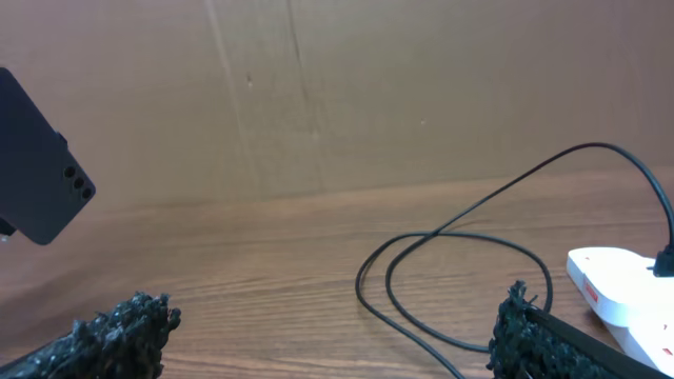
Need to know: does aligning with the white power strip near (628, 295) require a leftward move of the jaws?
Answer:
No
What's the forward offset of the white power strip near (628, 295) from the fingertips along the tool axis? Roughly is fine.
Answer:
Roughly 0.13 m
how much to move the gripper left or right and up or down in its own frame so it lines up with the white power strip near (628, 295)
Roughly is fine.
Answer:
Right 0.22 m; down 0.11 m
